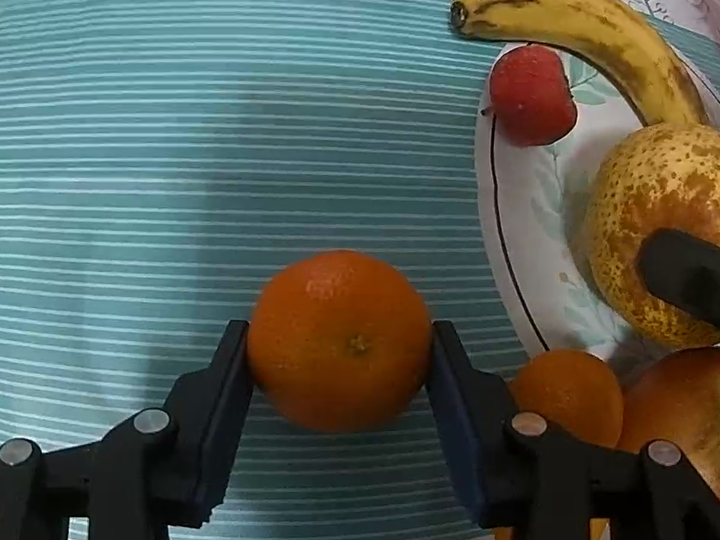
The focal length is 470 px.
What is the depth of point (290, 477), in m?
0.121
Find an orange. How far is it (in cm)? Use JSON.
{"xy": [337, 340], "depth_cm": 9.7}
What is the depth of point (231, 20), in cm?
16.2
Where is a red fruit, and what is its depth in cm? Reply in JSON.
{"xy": [528, 85], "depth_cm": 13.8}
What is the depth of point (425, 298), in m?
0.142
